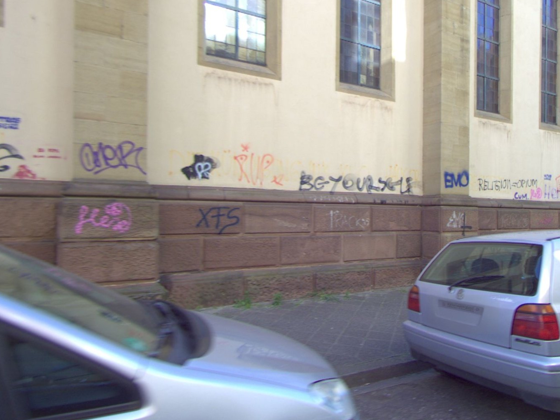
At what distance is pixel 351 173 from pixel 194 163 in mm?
2773

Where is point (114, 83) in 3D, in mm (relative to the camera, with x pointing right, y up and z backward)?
(-2016, 1501, -5338)

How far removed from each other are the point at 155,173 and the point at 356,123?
3.56 m

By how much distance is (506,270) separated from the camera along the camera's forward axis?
112 inches

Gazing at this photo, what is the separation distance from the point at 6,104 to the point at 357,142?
5102 mm

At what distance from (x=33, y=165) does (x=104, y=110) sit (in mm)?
1110

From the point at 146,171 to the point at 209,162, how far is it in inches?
35.3

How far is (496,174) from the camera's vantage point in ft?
29.6

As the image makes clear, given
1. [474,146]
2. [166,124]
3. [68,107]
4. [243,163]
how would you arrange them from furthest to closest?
[474,146]
[243,163]
[166,124]
[68,107]

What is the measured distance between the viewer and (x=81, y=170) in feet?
17.0

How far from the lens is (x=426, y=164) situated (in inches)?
307

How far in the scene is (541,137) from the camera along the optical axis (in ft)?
32.1

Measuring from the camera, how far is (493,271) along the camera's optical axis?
2.90 metres

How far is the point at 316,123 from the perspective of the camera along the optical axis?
7.03 m

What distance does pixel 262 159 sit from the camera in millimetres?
6653

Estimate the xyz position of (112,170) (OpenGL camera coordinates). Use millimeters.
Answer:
(-2025, 462, -5297)

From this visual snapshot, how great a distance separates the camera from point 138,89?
213 inches

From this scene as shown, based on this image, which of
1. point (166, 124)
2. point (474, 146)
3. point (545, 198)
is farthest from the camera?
point (545, 198)

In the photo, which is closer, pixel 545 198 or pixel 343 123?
pixel 343 123

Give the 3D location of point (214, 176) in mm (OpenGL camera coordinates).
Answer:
(-971, 485, -6355)

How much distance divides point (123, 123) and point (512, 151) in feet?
27.7

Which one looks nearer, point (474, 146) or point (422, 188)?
point (422, 188)

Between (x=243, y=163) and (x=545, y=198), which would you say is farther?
(x=545, y=198)
